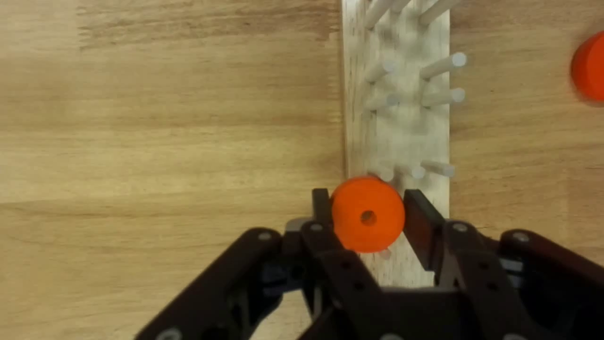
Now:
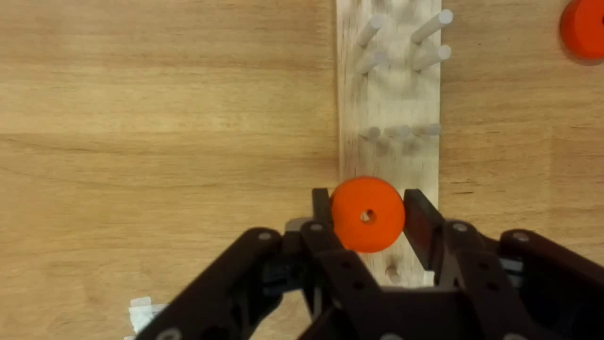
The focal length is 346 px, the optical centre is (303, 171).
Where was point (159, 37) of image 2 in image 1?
[167, 98]
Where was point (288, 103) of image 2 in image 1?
[301, 158]
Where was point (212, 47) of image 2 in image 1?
[222, 106]
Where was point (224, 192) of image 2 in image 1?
hidden
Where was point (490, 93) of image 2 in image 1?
[505, 139]
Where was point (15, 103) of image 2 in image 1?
[21, 171]
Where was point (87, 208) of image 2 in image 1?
[99, 273]
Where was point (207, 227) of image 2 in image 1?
hidden
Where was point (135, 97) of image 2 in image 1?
[145, 160]
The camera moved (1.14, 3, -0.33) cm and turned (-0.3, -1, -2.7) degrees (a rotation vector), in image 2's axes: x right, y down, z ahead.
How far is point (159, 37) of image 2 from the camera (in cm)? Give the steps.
Match in image 1: (167, 98)
Lens distortion: small
Without the rotation = (167, 98) rotated by (0.3, 1, 2.7) degrees = (177, 90)
Shift in y = 90 - 37 = 53 px
Pixels from centre = 90 - 171 = -81 px
Depth = (focal length * move down - pixels from centre * move ahead) / shift = (346 * 3 - (-81) * (-0.33)) / 53 = (1038 - 26.73) / 53 = 1011.27 / 53 = 19.1 cm
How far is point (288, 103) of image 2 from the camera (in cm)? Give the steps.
Match in image 1: (301, 158)
Lens distortion: small
Without the rotation = (301, 158) rotated by (0.3, 1, 2.7) degrees = (308, 156)
Shift in y = 156 - 103 = 53 px
Pixels from centre = 156 - 171 = -15 px
Depth = (focal length * move down - pixels from centre * move ahead) / shift = (346 * 3 - (-15) * (-0.33)) / 53 = (1038 - 4.95) / 53 = 1033.05 / 53 = 19.5 cm
